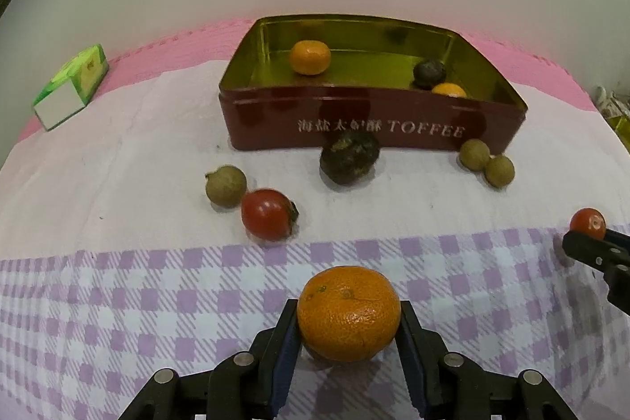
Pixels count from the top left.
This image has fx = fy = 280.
[request] At what distance from the camera does the red toffee tin appear?
[reply] Roughly 177mm from the viewpoint.
[request] At what distance from the camera does the mandarin appear?
[reply] Roughly 96mm from the viewpoint.
[request] At what distance from the camera does the dark fruit appear?
[reply] Roughly 154mm from the viewpoint.
[request] At what distance from the camera does the checked cloth appear?
[reply] Roughly 118mm from the viewpoint.
